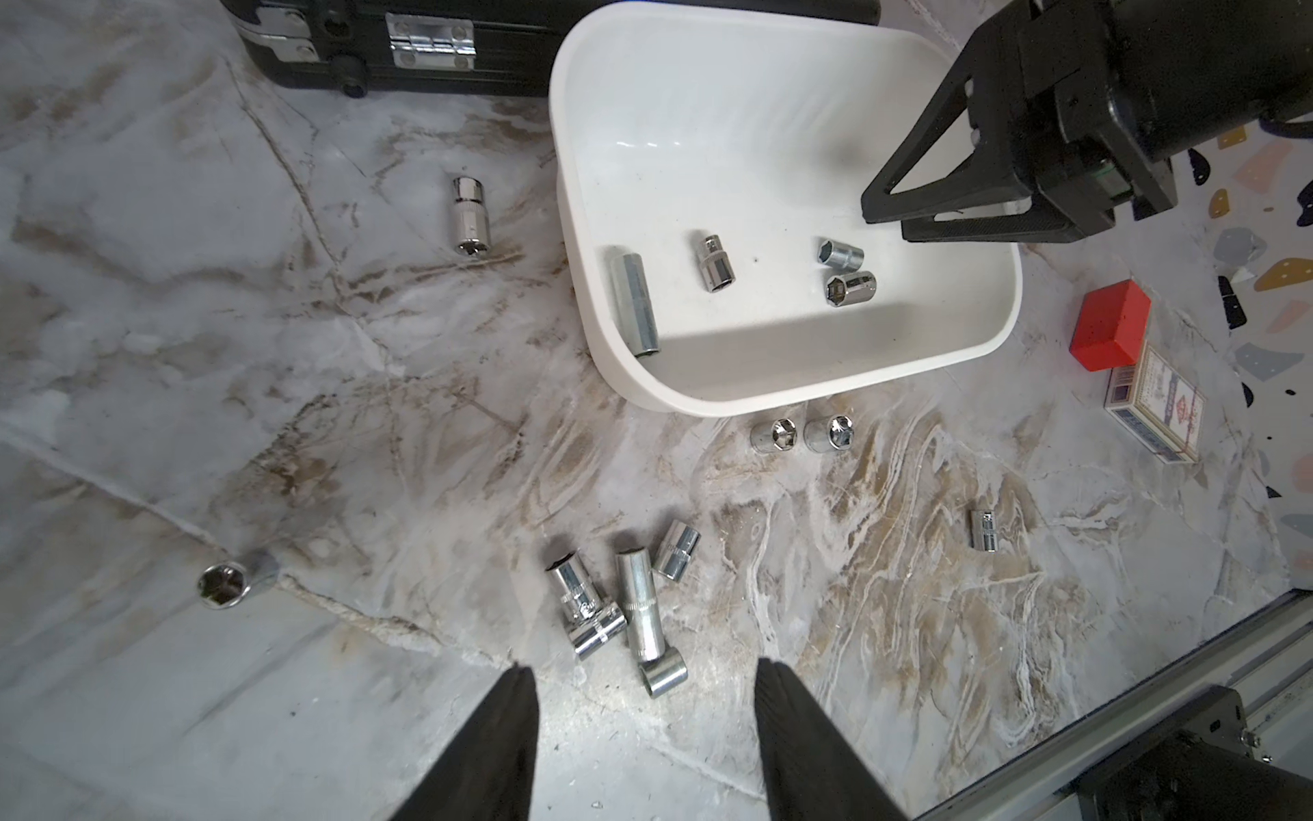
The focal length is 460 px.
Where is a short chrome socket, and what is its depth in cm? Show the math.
Pixel: (850, 289)
Endpoints: (825, 293), (876, 284)
Span in the image = sqrt((876 - 825)^2 + (293 - 284)^2) = 52 px
Physical span ≈ 3.0 cm
Depth = focal length * physical span / span in the image = 460 * 3.0 / 52 = 26.5 cm
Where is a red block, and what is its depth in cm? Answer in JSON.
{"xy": [1115, 309], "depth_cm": 35.2}
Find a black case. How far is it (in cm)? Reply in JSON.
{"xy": [522, 29], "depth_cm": 19.4}
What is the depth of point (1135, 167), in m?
0.172
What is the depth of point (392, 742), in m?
0.191
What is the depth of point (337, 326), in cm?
20.0
